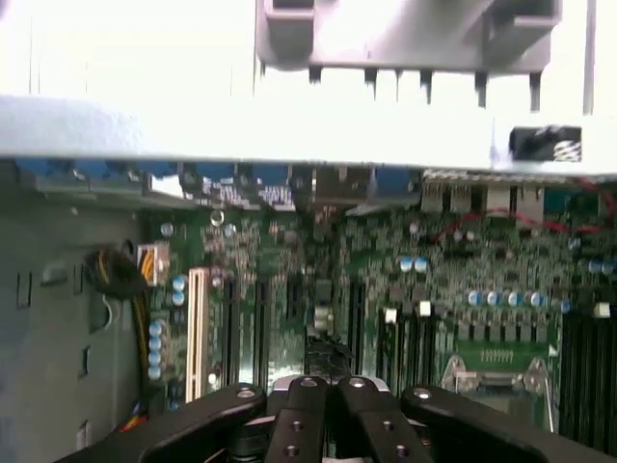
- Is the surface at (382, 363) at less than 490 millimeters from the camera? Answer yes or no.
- yes
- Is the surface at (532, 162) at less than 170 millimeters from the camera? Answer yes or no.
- yes
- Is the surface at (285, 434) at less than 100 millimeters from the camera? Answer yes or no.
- yes
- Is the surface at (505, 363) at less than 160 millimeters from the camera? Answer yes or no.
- no
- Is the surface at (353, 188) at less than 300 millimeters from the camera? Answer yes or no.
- yes
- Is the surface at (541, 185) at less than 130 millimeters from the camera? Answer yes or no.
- no
